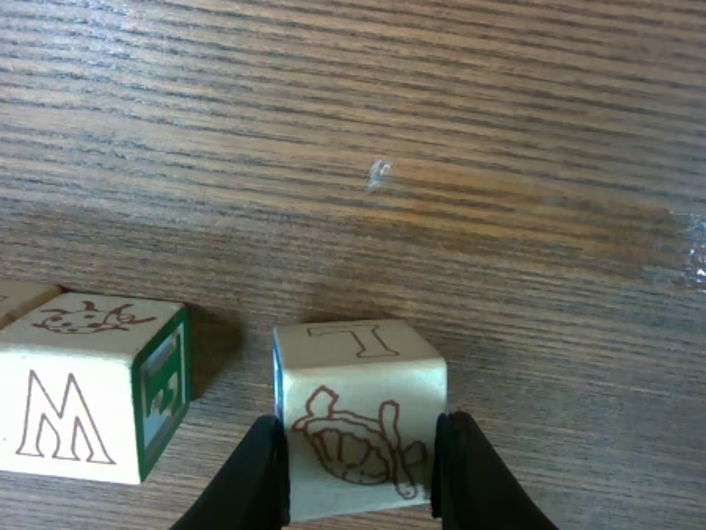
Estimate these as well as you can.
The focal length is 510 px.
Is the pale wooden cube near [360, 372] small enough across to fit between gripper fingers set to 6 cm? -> yep
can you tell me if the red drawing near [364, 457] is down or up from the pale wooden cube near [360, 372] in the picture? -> down
